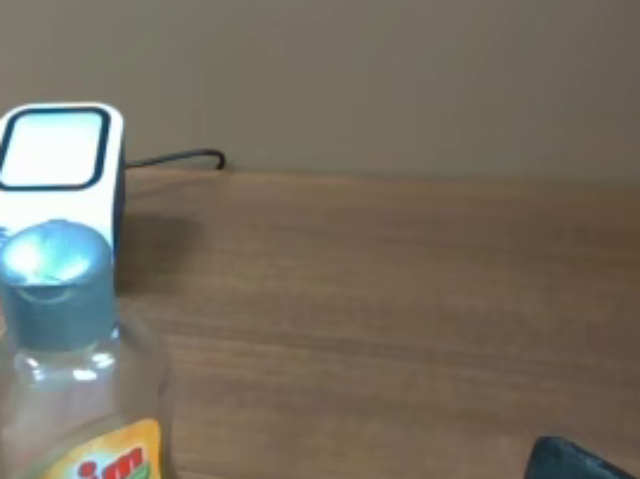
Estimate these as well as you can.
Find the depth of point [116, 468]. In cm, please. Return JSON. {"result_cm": 21.5}
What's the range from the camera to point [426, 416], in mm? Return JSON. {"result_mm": 394}
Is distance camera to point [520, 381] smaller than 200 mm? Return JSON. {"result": false}
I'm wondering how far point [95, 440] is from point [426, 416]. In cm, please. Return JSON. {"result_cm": 21.8}
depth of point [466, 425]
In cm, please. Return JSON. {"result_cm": 39.0}
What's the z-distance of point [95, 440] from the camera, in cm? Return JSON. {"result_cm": 20.8}
